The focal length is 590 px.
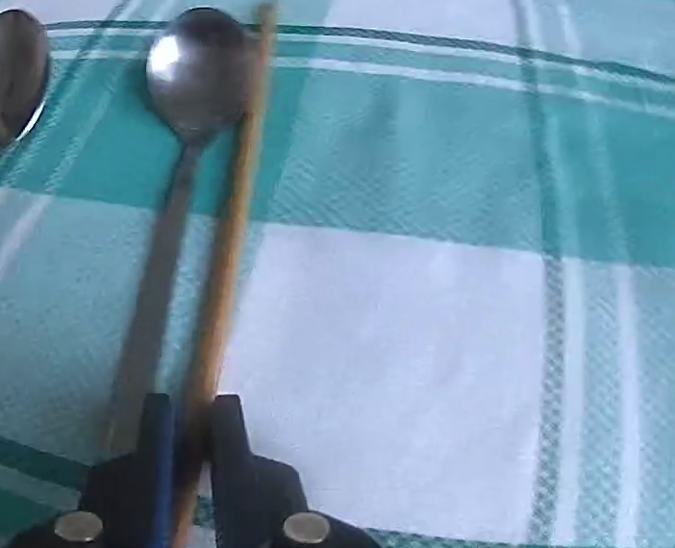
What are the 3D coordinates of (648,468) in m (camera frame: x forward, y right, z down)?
(0.122, 0.077, 0.045)

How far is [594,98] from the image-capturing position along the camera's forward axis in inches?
7.65

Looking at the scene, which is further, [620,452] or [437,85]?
[437,85]

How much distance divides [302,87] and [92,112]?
0.242 ft

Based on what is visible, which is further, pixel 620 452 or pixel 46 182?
pixel 46 182

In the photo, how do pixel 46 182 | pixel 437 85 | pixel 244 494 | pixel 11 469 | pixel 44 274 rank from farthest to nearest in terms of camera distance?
pixel 437 85 > pixel 46 182 > pixel 44 274 > pixel 11 469 > pixel 244 494

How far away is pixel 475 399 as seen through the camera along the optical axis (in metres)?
0.132

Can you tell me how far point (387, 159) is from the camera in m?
0.174

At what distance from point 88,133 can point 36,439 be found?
0.107 metres

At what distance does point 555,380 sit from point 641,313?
3.5cm

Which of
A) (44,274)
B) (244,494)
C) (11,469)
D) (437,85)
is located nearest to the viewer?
(244,494)

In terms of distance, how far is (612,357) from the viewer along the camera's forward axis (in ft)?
0.453

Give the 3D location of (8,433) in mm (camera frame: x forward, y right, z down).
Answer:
(121, -76, 39)

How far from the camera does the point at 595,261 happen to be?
0.507 ft

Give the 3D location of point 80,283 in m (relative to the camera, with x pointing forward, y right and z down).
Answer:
(0.147, -0.068, 0.003)

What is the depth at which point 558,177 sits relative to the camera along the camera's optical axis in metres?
0.172

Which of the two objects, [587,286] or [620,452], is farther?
[587,286]

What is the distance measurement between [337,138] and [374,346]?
71mm

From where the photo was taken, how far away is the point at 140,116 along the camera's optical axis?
0.186 m

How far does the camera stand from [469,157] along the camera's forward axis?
6.93 inches

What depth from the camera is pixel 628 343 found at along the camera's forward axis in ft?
0.460

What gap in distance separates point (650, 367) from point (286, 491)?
10.4cm

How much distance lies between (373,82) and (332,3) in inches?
2.25
